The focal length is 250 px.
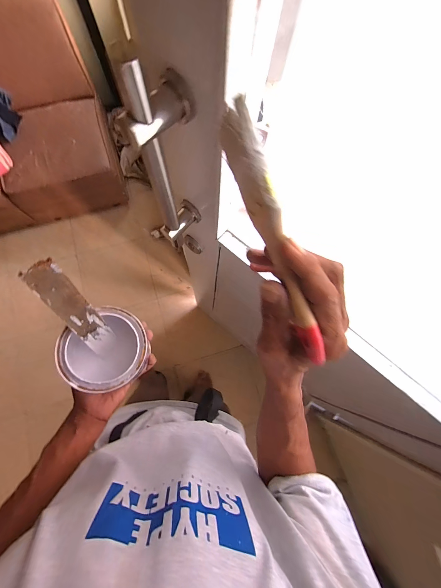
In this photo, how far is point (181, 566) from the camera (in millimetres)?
186

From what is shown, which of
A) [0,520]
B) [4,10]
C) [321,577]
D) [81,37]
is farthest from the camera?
[81,37]

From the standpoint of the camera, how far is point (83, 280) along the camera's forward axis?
1.481 meters

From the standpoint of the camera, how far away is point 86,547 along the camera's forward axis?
0.195 meters

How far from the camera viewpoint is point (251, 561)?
21.1cm

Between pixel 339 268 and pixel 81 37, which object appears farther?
pixel 81 37

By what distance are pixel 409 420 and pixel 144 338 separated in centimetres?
61.3

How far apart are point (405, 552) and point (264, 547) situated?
1.340 meters

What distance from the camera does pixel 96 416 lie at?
1.245 feet

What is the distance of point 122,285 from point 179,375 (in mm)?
628

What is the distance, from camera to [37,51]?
1182 mm

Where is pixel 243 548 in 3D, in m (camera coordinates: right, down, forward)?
(0.020, 0.225, 0.221)

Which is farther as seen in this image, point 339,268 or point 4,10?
point 4,10

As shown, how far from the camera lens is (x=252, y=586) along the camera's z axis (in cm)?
19.0

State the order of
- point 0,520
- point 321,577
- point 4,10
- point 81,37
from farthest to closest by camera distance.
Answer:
point 81,37, point 4,10, point 0,520, point 321,577

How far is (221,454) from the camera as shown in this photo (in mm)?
375

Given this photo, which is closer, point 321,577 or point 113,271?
point 321,577

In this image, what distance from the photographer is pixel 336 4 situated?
16.95 inches

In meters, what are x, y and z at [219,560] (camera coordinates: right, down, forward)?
(0.000, 0.216, 0.202)

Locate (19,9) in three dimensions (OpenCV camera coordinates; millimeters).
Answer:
(-882, -1248, 1099)

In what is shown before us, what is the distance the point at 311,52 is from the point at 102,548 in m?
0.786

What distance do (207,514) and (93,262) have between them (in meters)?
1.545

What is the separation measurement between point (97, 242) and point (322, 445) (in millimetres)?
1767
